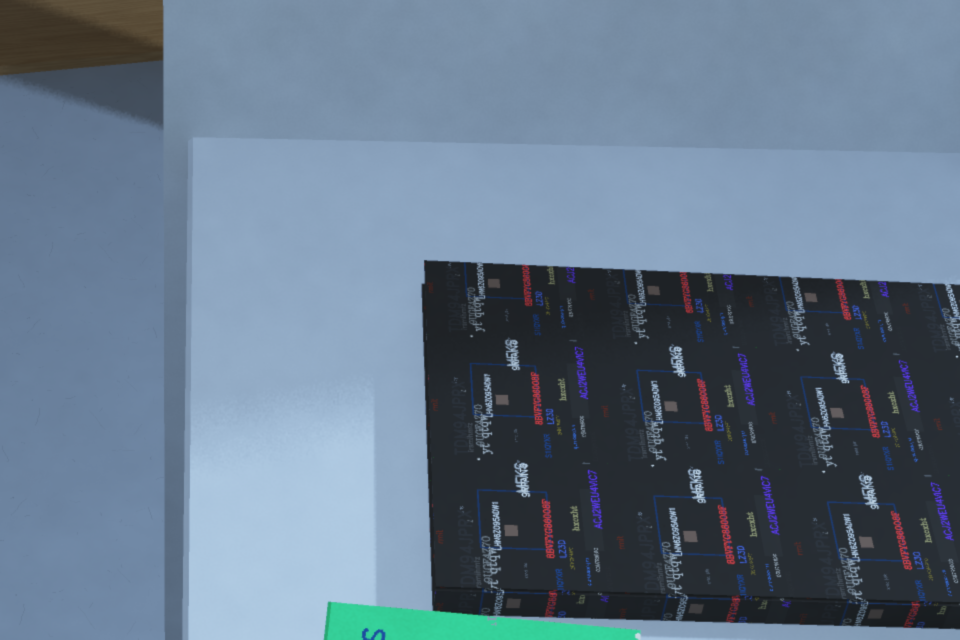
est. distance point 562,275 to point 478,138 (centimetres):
9.9
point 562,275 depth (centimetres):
81.6
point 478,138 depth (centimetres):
88.9
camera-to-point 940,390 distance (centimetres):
79.1
